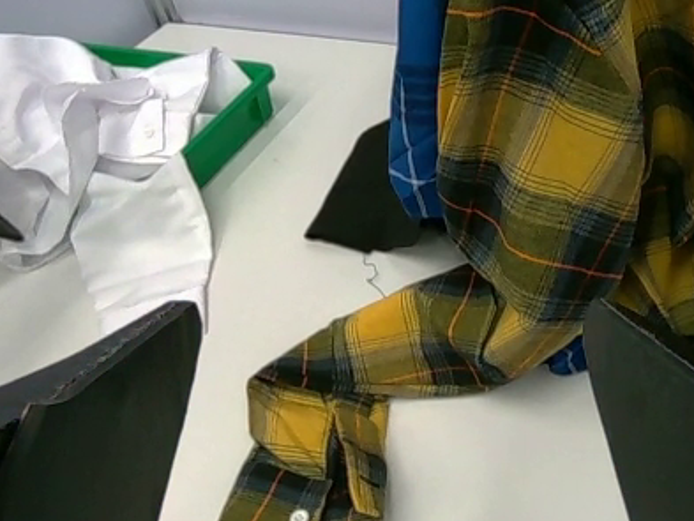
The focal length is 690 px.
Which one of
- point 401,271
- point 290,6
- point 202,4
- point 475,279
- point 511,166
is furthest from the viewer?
point 202,4

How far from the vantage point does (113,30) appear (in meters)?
1.100

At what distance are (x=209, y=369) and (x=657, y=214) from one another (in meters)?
0.379

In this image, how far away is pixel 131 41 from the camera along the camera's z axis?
1.137 m

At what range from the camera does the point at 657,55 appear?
0.359m

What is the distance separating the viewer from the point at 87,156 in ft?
2.473

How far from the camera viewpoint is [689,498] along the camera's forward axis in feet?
0.315

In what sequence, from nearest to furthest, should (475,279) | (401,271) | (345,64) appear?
1. (475,279)
2. (401,271)
3. (345,64)

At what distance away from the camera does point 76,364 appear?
0.353 feet

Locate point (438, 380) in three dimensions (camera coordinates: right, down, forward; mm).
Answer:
(70, 91, 528)

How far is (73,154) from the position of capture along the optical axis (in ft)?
2.418

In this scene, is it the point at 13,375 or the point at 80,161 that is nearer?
the point at 13,375

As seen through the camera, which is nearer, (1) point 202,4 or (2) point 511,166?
(2) point 511,166

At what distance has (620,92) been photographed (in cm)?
34.3

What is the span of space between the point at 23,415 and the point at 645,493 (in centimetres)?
9.5

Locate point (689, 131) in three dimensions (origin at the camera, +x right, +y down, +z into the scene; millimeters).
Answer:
(206, -77, 397)

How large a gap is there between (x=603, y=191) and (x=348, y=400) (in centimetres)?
25.0

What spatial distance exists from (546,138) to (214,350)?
36.0 centimetres

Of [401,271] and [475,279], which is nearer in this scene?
[475,279]

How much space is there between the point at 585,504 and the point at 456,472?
0.290ft

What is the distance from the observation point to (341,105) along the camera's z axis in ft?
2.807

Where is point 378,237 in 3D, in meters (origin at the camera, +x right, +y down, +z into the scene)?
(0.031, -0.023, 0.665)

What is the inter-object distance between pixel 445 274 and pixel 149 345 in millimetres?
435
